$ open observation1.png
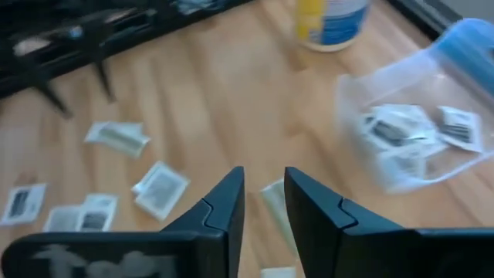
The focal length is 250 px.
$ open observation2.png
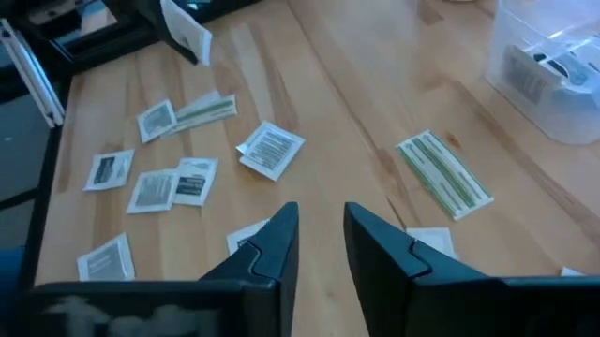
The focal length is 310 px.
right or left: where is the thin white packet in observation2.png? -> Left.
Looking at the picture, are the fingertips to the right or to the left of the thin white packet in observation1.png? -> Right.
